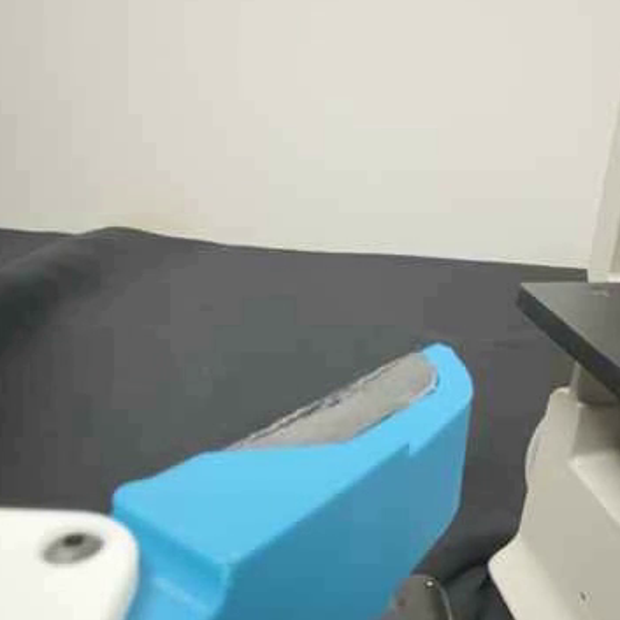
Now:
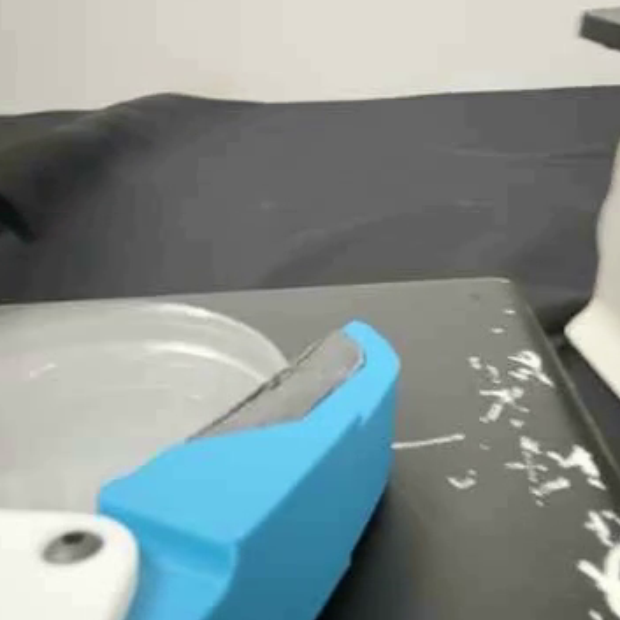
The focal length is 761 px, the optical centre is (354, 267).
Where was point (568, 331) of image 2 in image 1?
[490, 564]
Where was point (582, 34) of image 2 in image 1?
[518, 306]
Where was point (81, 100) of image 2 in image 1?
[30, 220]
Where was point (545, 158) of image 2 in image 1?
[479, 345]
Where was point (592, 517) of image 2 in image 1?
out of view
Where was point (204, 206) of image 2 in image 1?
[142, 366]
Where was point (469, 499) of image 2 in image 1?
out of view
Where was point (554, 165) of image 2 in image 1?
[487, 355]
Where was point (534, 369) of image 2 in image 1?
out of view
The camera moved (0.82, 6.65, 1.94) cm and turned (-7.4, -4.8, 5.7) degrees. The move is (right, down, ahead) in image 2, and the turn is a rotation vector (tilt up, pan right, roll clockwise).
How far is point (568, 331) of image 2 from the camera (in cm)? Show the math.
In image 1: (490, 564)
Lens distortion: small
Corrected for the turn = (490, 564) rotated by (7.4, 4.8, -5.7) degrees = (574, 443)
Parallax in y = 443 - 331 = 112 px
Pixels from centre = 443 - 267 = 176 px
Depth = (focal length * move down - pixels from centre * move ahead) / parallax = (761 * 6.65 - 176 * 1.94) / 112 = (5060.65 - 341.44) / 112 = 4719.21 / 112 = 42.1 cm
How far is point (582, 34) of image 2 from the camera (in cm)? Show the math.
In image 1: (518, 306)
Lens distortion: small
Corrected for the turn = (518, 306) rotated by (7.4, 4.8, -5.7) degrees = (585, 187)
Parallax in y = 187 - 34 = 153 px
Pixels from centre = 187 - 267 = -80 px
Depth = (focal length * move down - pixels from centre * move ahead) / parallax = (761 * 6.65 - (-80) * 1.94) / 153 = (5060.65 - (-155.2)) / 153 = 5215.85 / 153 = 34.1 cm
